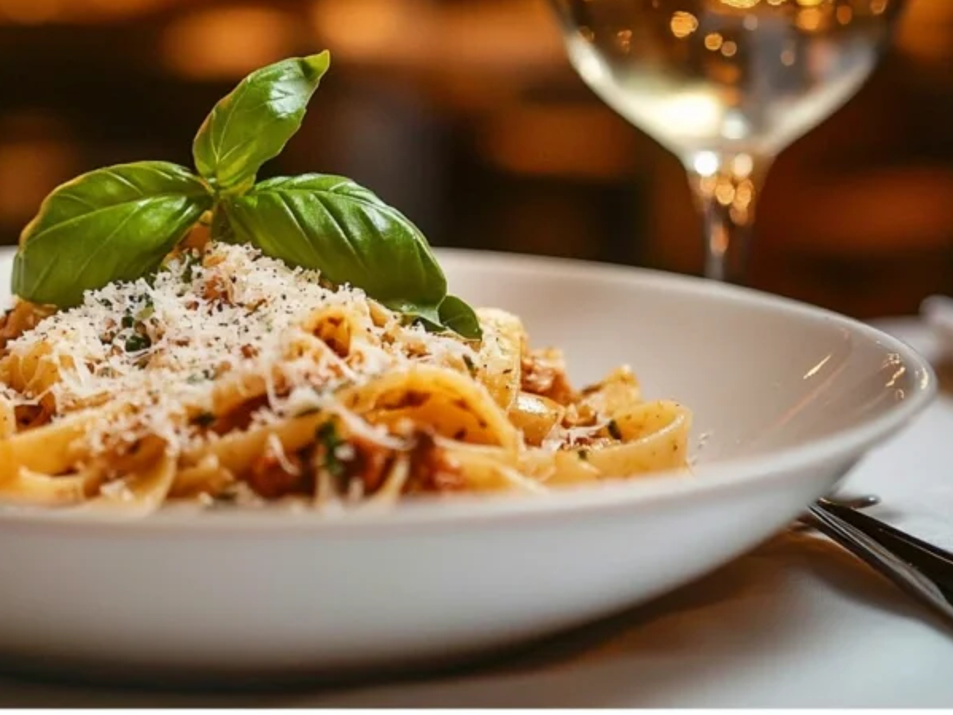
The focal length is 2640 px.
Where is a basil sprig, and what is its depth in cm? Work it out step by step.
Location: (237, 209)
Edge pixels: (43, 206), (414, 225)
Apparent size = sqrt((414 - 43)^2 + (225 - 206)^2) = 371 px
Real size ≈ 7.8 cm
Distance from the camera = focal length * real size / apparent size = 2640 * 7.8 / 371 = 55.5 cm
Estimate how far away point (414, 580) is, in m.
0.400
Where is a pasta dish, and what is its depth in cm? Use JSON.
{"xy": [225, 405], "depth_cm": 49.0}
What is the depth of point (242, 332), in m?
0.511
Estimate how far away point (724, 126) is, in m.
0.612
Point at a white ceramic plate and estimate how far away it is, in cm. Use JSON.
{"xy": [204, 564], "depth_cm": 39.2}
